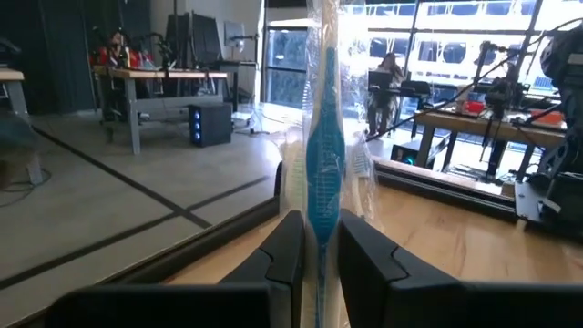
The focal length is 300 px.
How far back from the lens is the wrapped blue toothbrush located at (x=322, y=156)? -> 8.4 centimeters.
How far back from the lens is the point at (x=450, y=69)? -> 388.5 centimeters.
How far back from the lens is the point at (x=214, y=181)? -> 261.8 centimeters.
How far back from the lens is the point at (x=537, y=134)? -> 140.5 centimeters.
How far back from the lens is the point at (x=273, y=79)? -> 537.0 centimeters.
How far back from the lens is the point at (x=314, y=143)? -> 8.4 centimeters.
